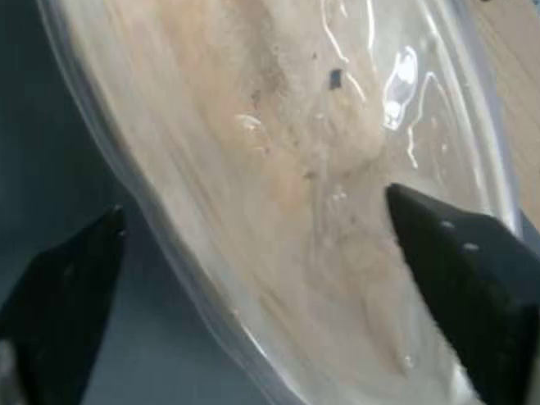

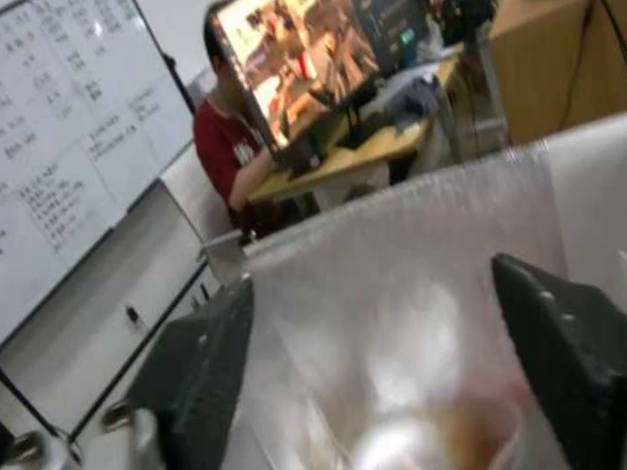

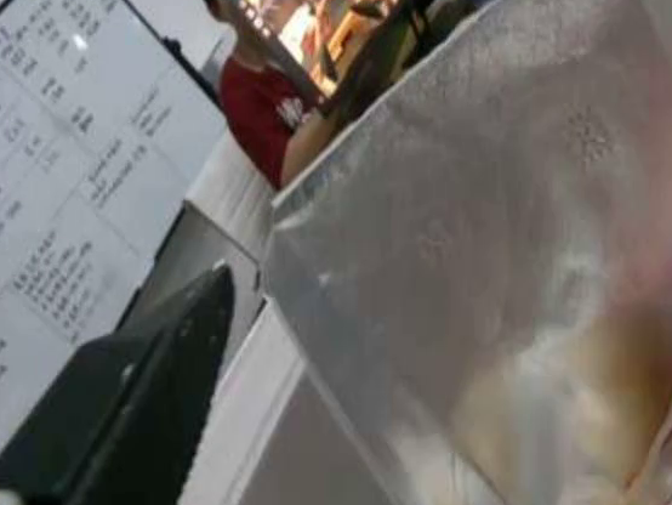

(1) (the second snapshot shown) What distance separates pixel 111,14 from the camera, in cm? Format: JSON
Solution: {"answer_cm": 219.4}
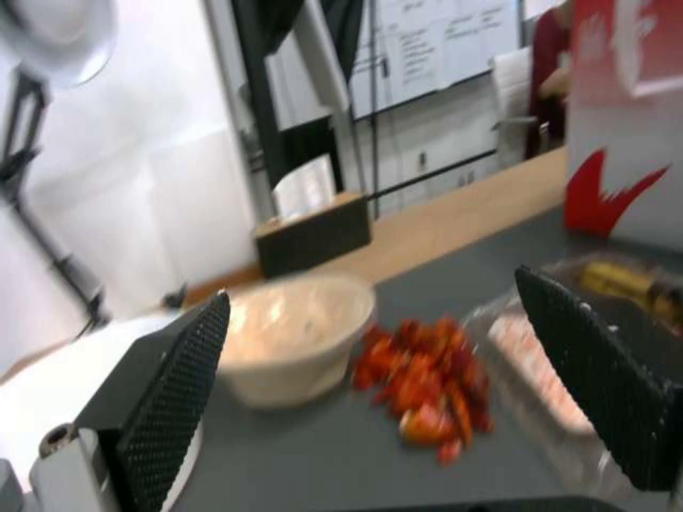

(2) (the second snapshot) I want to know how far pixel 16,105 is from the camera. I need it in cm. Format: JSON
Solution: {"answer_cm": 193.7}
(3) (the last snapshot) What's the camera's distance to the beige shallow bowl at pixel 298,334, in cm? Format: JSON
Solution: {"answer_cm": 43.2}
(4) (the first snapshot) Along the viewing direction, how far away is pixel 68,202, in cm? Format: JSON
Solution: {"answer_cm": 13.8}
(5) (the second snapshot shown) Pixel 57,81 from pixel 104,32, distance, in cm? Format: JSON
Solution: {"answer_cm": 29.5}
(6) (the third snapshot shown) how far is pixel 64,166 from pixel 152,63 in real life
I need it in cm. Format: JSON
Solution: {"answer_cm": 44.2}
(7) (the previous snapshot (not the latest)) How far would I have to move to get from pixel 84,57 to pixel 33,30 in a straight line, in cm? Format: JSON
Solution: {"answer_cm": 16.7}
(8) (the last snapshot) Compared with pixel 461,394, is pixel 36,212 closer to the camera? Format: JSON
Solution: {"answer": false}
